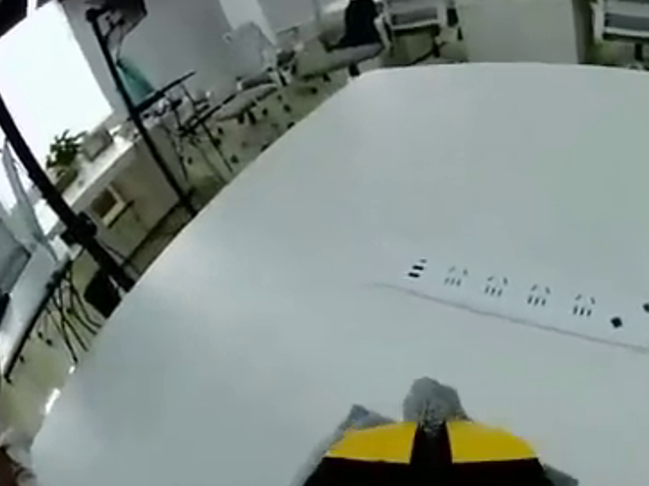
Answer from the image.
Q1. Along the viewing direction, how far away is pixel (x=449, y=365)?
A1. 28.8 cm

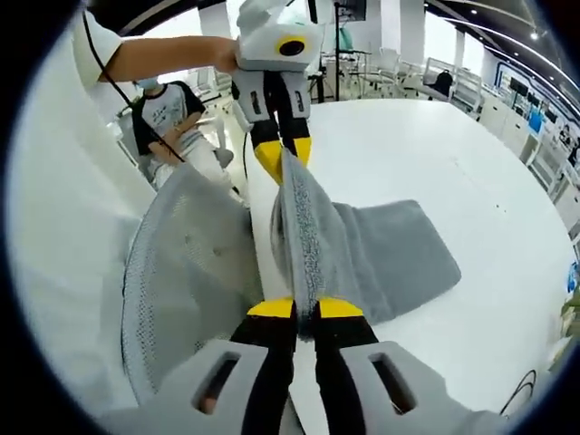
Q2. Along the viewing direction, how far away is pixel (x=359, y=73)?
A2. 250.6 cm

